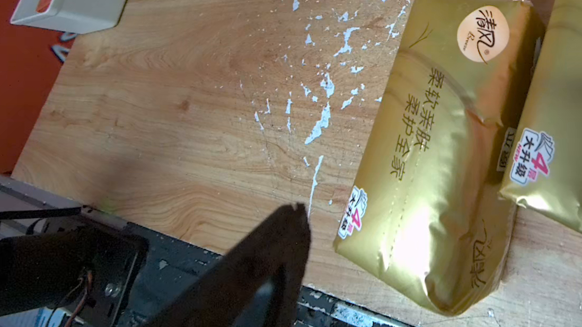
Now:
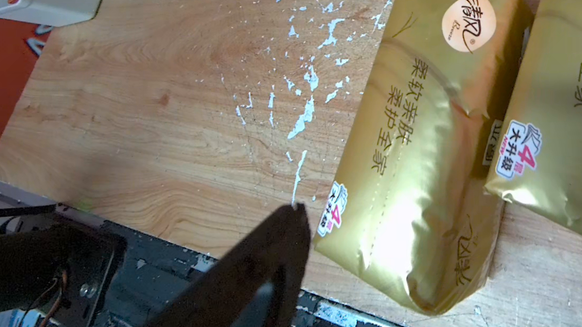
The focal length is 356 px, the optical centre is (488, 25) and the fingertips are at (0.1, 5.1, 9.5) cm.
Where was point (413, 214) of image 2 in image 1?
[431, 218]
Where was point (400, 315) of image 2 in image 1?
[415, 316]
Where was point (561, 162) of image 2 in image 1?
[573, 169]
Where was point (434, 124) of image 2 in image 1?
[451, 132]
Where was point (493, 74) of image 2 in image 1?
[506, 83]
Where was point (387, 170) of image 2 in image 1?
[406, 175]
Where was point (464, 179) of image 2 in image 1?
[479, 185]
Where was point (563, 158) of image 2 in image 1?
[575, 165]
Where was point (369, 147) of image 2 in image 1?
[388, 153]
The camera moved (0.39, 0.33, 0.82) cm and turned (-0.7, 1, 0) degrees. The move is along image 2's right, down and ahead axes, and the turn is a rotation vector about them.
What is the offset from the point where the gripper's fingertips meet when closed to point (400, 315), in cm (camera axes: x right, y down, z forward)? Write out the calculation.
Same point in image 1: (415, 316)
Lens distortion: small
Without the rotation = (415, 316) rotated by (0.7, -1, 0) degrees = (409, 310)
Shift in x = 409 - 400 = 9 px, too small to triangulate
Depth ≈ 23.4 cm
Right of the camera ≈ -5.8 cm
Down from the camera ≈ 17.8 cm
Offset = (right, down, depth) - fingertips = (-5.8, 17.8, 23.4) - (0.1, 5.1, 9.5) = (-5.9, 12.7, 13.9) cm
Between the fingers? no
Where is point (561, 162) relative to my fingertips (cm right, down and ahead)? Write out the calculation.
Same point in image 1: (573, 169)
Lens distortion: small
Without the rotation = (573, 169) rotated by (0.7, -1, 0) degrees = (566, 163)
Shift in x = 566 - 561 = 5 px, too small to triangulate
Depth ≈ 15.8 cm
Right of the camera ≈ 3.2 cm
Down from the camera ≈ 5.7 cm
Offset = (right, down, depth) - fingertips = (3.2, 5.7, 15.8) - (0.1, 5.1, 9.5) = (3.1, 0.6, 6.3) cm
Between the fingers? no
